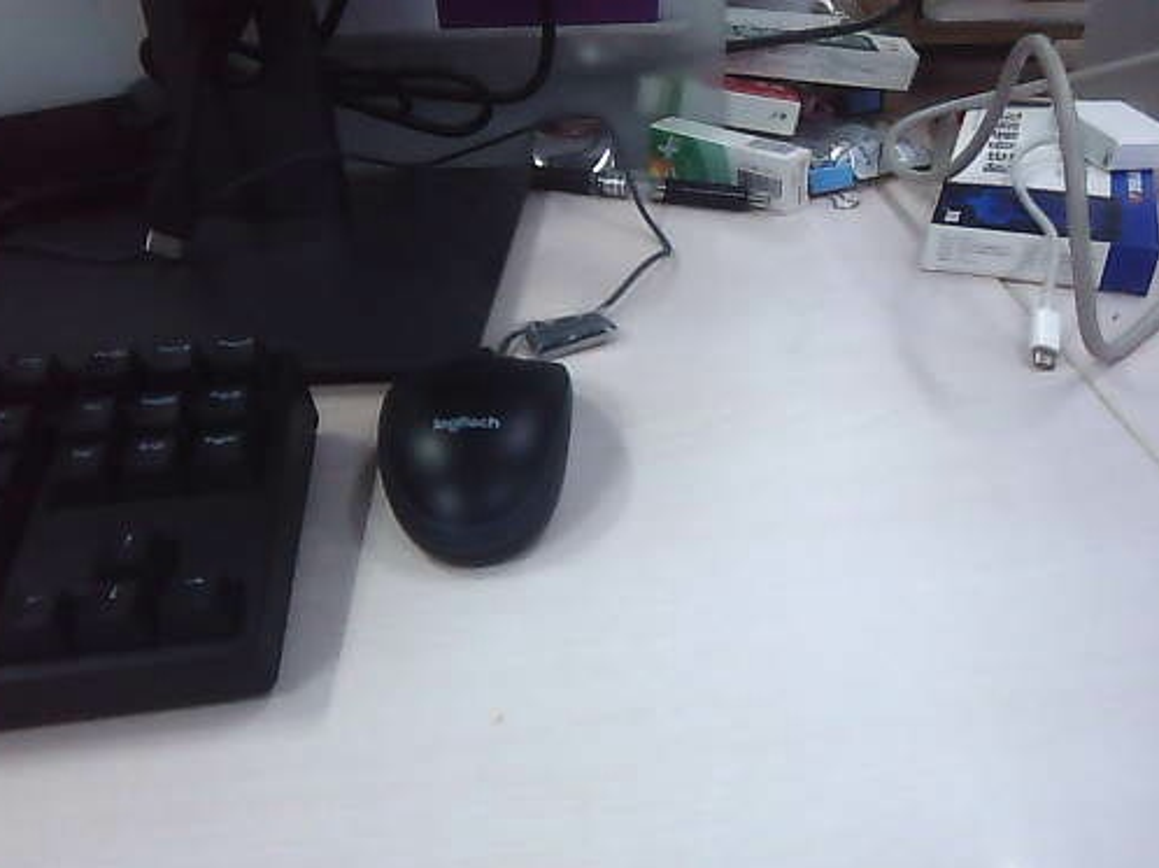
What's the distance from my viewpoint to the black mouse? Report lengths in inches.
12.5 in, roughly.
Check whether the black mouse measures more than 0.96 in from side to side.
yes
Estimate the real-world distance between the black keyboard at column 70, row 522 and the black mouse at column 475, row 454. Report lengths in inches.
I get 4.5 in.
